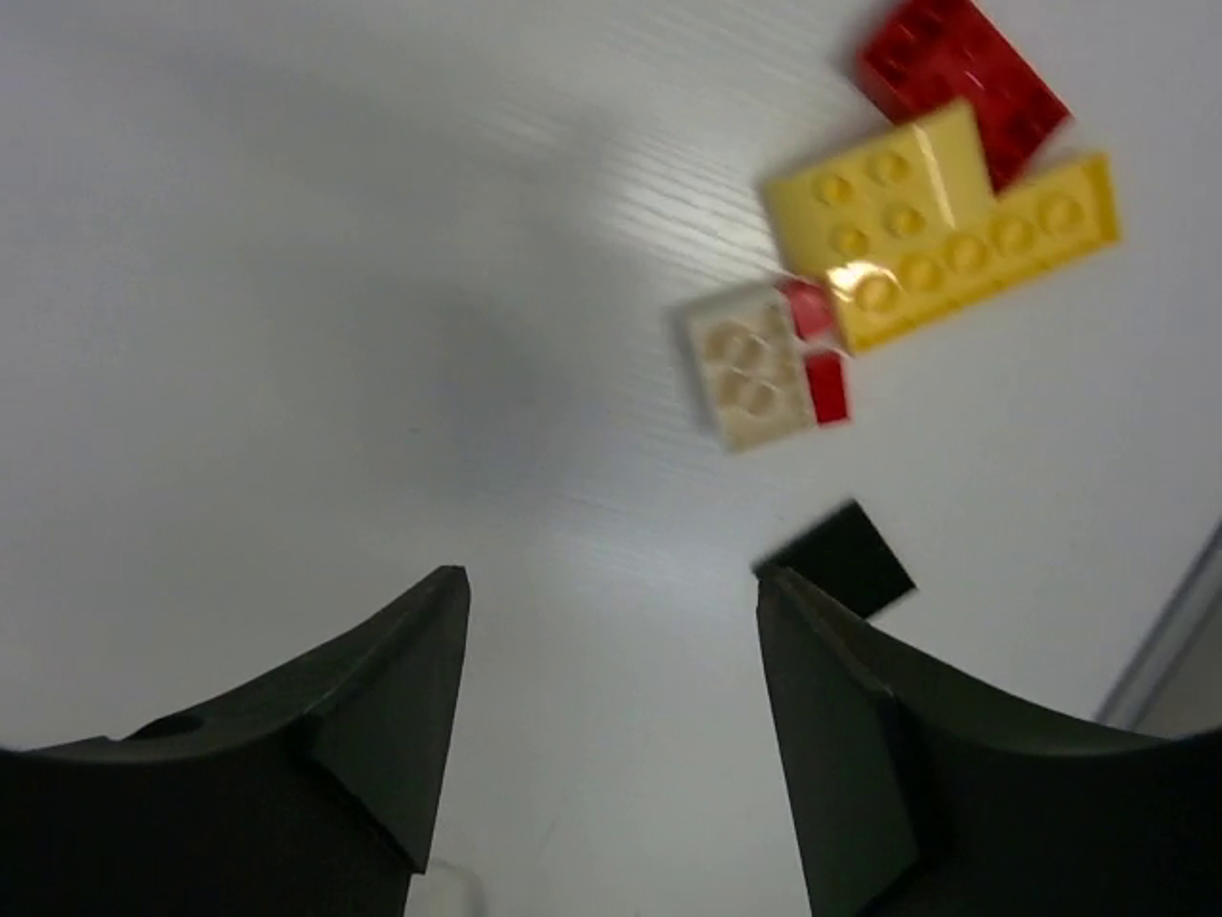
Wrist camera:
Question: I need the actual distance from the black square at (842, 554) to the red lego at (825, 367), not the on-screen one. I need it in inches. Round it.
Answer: 3 in

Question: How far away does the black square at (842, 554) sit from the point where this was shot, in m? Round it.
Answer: 0.29 m

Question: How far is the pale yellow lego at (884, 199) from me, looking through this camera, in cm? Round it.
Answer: 22 cm

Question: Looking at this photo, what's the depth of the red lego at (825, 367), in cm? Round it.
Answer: 25 cm

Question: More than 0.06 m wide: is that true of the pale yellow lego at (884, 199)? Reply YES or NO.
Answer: NO

